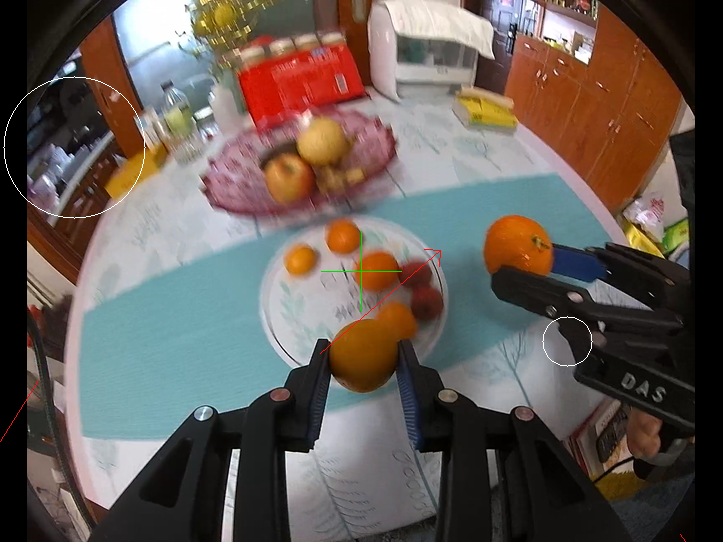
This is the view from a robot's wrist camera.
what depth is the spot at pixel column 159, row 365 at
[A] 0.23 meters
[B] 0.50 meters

A

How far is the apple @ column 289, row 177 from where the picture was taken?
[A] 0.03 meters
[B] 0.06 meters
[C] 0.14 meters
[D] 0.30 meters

D

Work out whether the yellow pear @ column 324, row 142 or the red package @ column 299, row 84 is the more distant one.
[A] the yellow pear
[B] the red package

B

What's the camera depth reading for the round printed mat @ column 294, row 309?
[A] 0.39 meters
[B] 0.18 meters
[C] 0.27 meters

C

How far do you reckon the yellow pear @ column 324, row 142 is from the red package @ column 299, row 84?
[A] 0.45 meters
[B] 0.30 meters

B

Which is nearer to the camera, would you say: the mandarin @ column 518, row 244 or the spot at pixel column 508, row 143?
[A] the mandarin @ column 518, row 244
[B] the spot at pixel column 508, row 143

A

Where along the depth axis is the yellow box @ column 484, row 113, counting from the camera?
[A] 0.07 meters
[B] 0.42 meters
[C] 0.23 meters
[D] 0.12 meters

B

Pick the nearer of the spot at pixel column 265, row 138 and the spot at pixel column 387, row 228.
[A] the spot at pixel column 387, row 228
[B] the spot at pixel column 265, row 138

A

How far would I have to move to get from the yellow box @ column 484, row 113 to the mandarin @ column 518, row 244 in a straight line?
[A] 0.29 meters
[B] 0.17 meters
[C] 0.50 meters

C

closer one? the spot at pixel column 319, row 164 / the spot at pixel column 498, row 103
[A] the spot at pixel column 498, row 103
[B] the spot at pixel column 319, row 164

B

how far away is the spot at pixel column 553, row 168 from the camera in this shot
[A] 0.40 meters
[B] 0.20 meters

A

